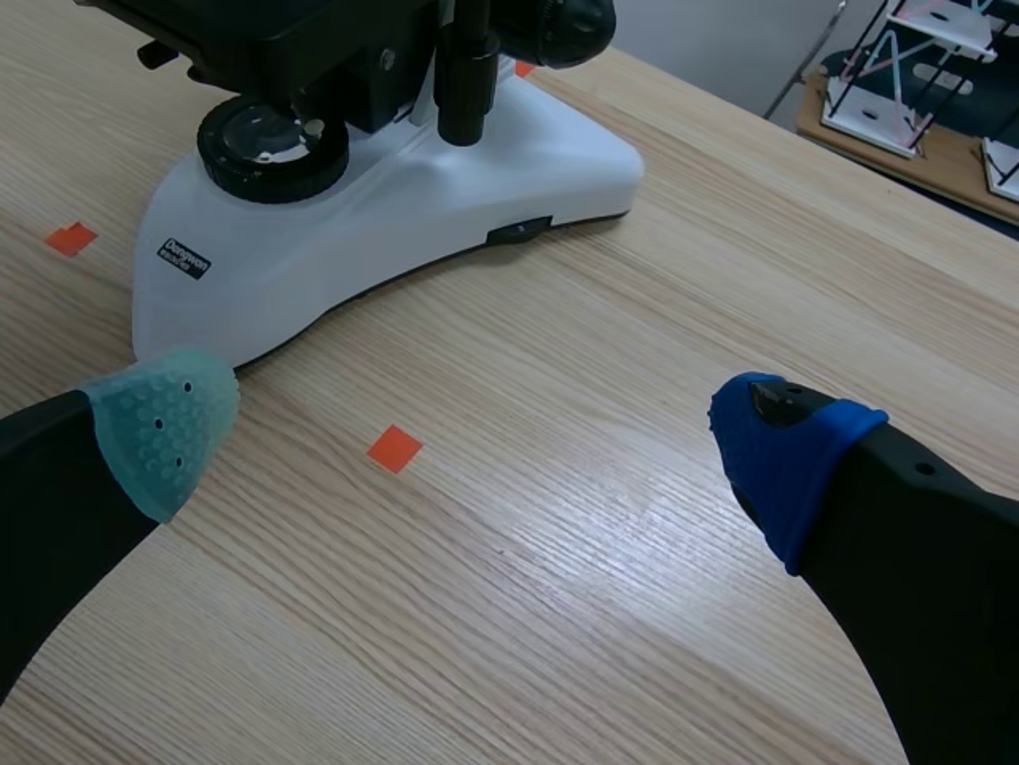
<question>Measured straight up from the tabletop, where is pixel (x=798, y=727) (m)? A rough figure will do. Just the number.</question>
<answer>0.00</answer>
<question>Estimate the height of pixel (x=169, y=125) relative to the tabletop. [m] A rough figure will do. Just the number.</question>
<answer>0.00</answer>
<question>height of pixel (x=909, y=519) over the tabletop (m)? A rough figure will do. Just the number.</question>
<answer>0.22</answer>
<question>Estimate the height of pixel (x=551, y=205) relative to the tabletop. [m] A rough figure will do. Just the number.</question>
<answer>0.03</answer>
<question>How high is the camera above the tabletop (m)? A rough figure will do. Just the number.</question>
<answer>0.28</answer>
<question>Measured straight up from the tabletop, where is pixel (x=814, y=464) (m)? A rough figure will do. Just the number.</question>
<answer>0.21</answer>
